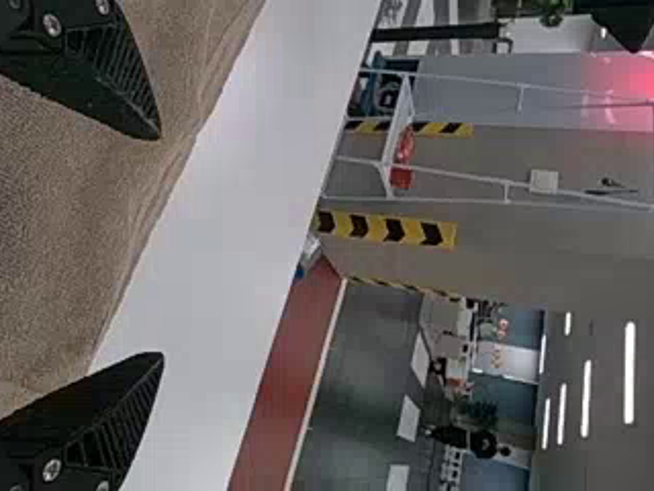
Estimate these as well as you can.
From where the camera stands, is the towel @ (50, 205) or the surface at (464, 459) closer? towel @ (50, 205)
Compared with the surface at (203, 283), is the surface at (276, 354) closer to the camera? No.
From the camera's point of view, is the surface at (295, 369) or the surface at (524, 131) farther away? surface at (295, 369)
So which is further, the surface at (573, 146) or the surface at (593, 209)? surface at (573, 146)
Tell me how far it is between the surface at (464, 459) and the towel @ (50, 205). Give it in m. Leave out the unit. 14.56
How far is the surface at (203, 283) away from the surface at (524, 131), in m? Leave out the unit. 2.29
